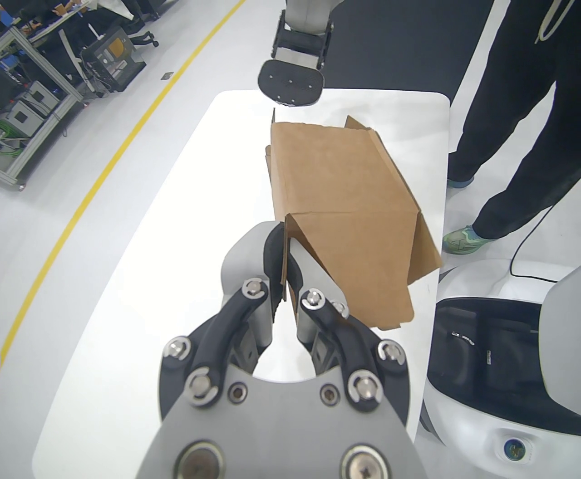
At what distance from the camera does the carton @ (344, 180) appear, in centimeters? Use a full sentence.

The distance from the camera to the carton @ (344, 180) is 13.4cm.

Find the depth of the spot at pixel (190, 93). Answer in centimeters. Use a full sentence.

The spot at pixel (190, 93) appears at a camera distance of 186.4cm.

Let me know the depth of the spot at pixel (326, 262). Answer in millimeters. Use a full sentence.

In this image, the depth of the spot at pixel (326, 262) is roughly 116mm.

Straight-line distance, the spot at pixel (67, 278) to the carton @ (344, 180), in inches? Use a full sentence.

The segment joining the spot at pixel (67, 278) and the carton @ (344, 180) has a length of 75.5in.

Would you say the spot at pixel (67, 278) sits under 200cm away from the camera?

Yes

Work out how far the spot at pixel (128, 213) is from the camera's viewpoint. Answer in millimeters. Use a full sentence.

The spot at pixel (128, 213) lies at roughly 1441mm from the camera.

